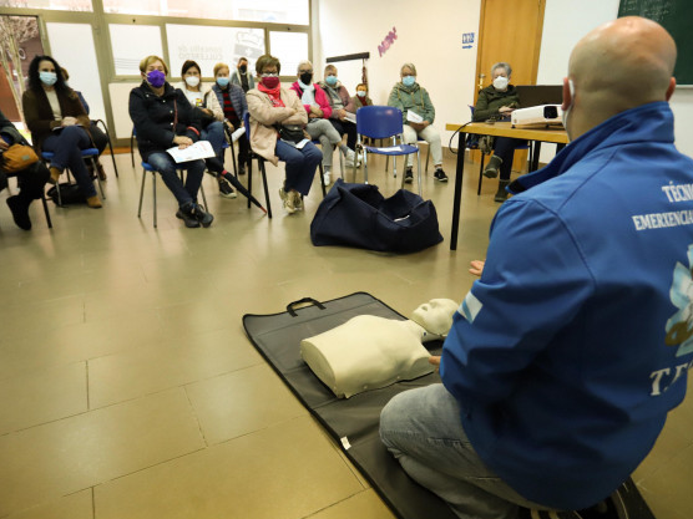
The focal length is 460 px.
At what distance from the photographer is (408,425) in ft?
3.86

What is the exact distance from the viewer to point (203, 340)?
199 centimetres

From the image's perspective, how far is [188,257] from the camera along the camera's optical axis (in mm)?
2956

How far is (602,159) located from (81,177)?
14.2 feet

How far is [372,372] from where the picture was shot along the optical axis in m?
1.59

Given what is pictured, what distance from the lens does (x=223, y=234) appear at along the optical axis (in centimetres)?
340

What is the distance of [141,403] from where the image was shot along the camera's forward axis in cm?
161

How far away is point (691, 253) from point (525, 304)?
286 mm

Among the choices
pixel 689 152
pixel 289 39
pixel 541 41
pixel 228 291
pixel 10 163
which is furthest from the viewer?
pixel 289 39

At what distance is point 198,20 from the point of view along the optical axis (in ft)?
27.3

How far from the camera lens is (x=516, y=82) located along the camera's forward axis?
558 centimetres

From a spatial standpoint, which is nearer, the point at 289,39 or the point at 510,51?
the point at 510,51

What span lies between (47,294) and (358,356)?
1.81 m

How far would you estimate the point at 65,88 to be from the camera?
407cm

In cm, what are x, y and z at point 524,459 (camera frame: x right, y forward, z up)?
(33, 86, -37)

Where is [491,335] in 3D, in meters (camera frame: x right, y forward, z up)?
(0.25, 0.79, -0.13)

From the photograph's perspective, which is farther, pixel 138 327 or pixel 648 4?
pixel 648 4

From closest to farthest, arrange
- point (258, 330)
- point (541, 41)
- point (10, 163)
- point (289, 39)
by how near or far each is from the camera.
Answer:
point (258, 330)
point (10, 163)
point (541, 41)
point (289, 39)

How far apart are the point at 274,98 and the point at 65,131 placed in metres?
1.82

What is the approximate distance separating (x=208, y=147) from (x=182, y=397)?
2.45m

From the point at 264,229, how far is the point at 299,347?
69.0 inches

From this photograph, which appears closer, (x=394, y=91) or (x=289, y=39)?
(x=394, y=91)

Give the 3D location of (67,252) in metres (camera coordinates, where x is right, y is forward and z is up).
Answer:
(-1.82, 3.04, 0.05)
